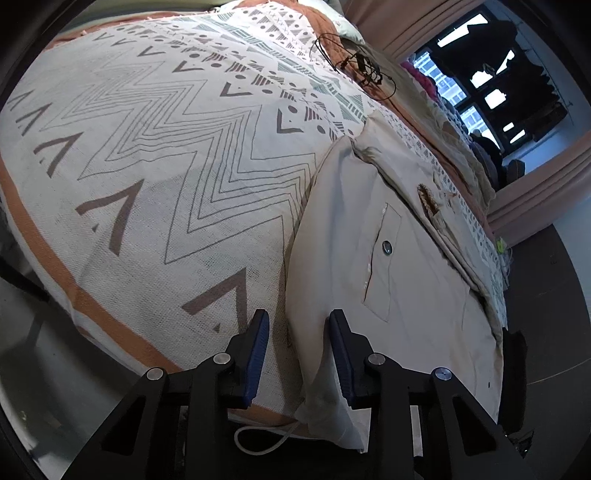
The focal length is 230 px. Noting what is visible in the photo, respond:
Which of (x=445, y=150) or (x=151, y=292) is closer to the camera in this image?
(x=151, y=292)

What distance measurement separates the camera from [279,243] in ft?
0.50

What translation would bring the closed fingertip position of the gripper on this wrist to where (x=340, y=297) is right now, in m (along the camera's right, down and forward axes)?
(0.029, -0.009, 0.015)

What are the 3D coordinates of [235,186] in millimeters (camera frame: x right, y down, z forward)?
(-42, -49, 148)

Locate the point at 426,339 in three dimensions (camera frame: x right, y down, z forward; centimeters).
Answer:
(13.7, 8.6, 20.0)

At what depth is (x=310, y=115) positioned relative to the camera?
0.26m

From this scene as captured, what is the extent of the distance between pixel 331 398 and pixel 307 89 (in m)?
0.43

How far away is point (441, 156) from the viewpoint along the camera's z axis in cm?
79.4

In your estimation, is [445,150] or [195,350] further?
[445,150]

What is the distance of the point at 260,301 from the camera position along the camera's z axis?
0.13m

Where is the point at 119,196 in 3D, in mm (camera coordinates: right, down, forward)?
(-100, -34, 96)

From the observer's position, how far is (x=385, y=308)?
0.563 feet

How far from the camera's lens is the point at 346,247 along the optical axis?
17.5 cm

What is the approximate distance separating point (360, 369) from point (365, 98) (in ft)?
2.43

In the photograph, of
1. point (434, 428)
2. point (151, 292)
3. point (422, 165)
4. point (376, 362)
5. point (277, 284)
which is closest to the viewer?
point (434, 428)

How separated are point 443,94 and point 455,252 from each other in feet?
8.04

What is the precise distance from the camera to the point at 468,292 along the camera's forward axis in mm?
372

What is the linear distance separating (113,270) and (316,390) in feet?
0.38

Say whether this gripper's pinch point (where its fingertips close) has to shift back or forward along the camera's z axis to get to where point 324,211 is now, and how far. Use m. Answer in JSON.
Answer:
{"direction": "forward", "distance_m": 0.026}

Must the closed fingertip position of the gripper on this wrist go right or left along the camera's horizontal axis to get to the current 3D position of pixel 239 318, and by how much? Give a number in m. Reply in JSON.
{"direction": "left", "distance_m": 0.030}

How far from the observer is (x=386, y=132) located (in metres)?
0.45

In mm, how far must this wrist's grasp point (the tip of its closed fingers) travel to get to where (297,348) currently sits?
24

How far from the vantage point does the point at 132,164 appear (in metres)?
0.11

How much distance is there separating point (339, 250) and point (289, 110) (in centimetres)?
19.6

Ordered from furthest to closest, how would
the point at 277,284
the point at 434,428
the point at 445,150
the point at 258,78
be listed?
the point at 445,150
the point at 258,78
the point at 277,284
the point at 434,428

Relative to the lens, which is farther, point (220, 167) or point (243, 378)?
point (220, 167)

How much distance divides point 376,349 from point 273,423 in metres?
0.09
